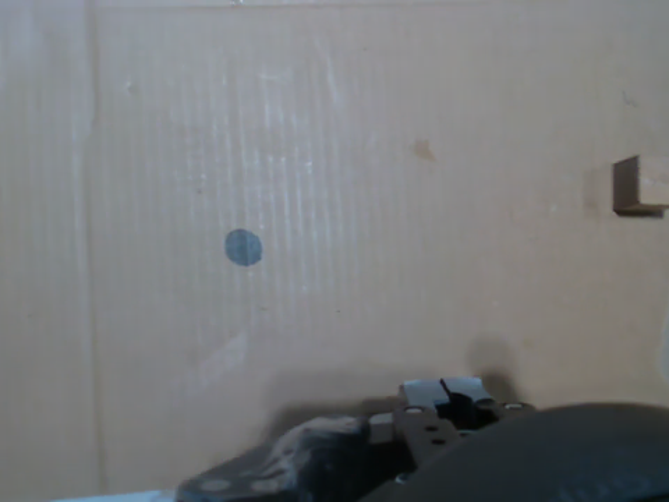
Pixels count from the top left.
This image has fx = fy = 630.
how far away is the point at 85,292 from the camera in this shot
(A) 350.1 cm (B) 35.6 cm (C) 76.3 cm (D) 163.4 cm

(B) 35.6 cm

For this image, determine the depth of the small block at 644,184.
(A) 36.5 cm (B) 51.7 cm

(A) 36.5 cm

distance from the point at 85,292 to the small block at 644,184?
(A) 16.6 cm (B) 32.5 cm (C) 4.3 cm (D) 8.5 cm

(B) 32.5 cm

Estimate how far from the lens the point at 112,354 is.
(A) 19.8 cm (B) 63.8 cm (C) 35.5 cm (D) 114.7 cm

(C) 35.5 cm

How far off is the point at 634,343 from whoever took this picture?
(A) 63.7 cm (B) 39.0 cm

(B) 39.0 cm

